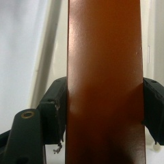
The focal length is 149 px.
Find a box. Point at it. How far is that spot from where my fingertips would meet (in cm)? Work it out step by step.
Where the fingertips would meet: pixel (100, 93), depth ≈ 11.2 cm
Box: pixel (105, 85), depth ≈ 8.2 cm
Ahead = object depth − fingertip depth = 8.2 − 11.2 = -3.0 cm
Right of the fingertips ≈ 0.0 cm
Down from the fingertips ≈ -0.7 cm
Straight-line distance = √(ahead² + right² + down²) = √((-3.0)² + 0.0² + (-0.7)²) = 3.1 cm
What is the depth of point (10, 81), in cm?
21.3
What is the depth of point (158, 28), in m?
0.272
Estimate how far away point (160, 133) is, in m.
0.071
